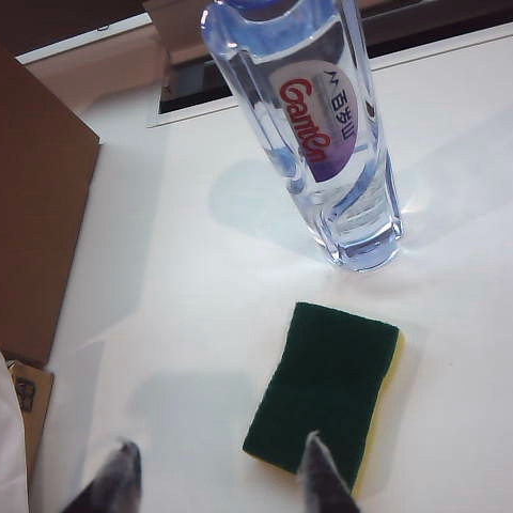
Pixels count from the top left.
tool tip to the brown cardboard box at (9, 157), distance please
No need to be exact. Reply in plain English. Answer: The distance separating the brown cardboard box at (9, 157) from the fingertips is 373 mm.
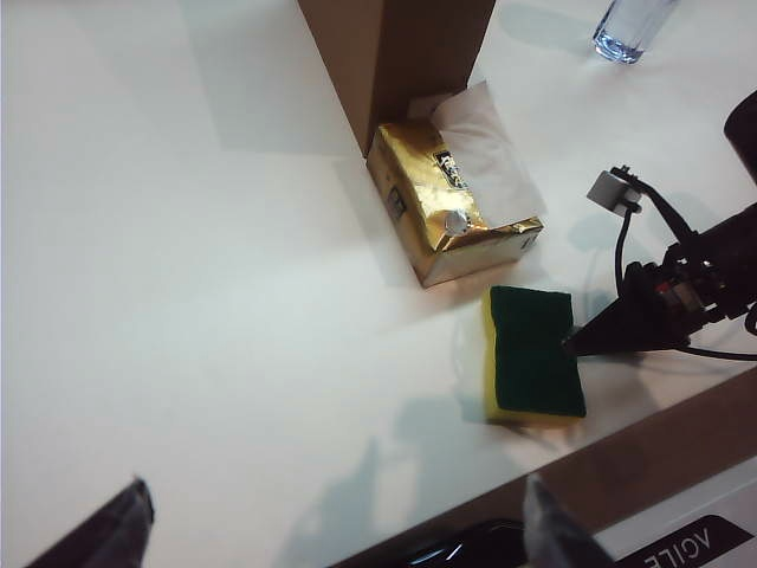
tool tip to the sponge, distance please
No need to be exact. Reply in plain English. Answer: The distance separating the sponge from the fingertips is 331 mm.
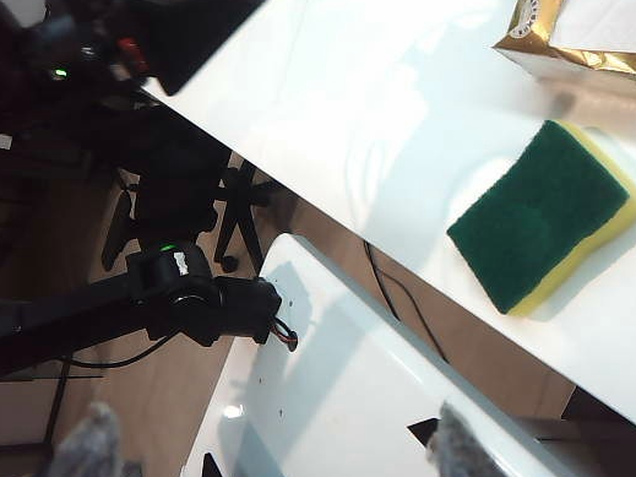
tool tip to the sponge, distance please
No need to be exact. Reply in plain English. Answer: The distance separating the sponge from the fingertips is 264 mm.
